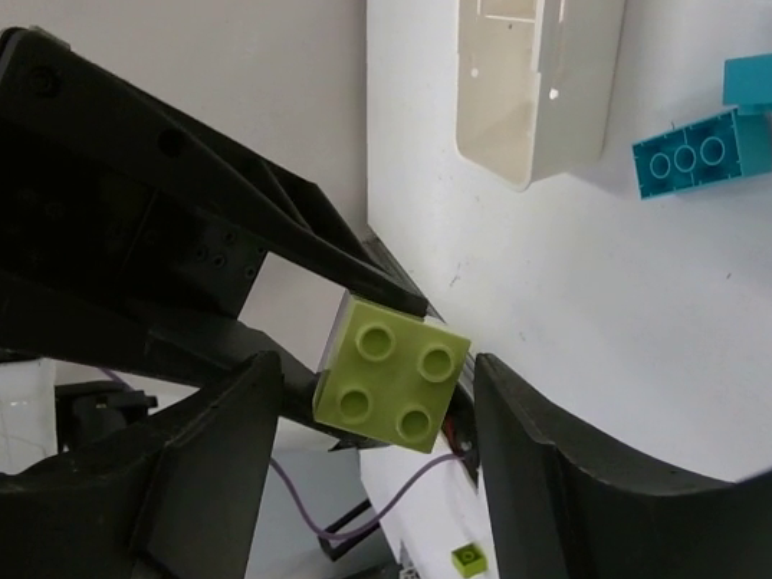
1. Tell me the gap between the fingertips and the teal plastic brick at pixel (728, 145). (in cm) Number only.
20.9
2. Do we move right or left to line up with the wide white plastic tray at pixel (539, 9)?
right
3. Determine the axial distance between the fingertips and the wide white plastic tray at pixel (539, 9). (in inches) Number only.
8.7
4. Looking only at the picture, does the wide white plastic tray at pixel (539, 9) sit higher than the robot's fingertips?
yes
